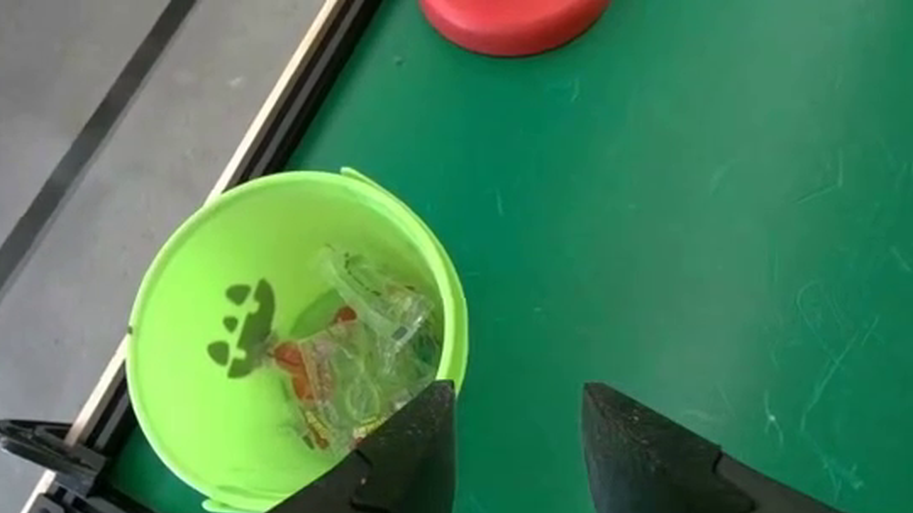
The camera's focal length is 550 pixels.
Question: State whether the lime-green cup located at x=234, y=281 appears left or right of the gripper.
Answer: Left, as far as I can tell.

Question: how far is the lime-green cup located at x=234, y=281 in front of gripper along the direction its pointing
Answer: 183 mm from the fingertips.

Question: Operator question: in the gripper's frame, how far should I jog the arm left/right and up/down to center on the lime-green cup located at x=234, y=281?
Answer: Move the gripper 137 mm to the left and 30 mm down.

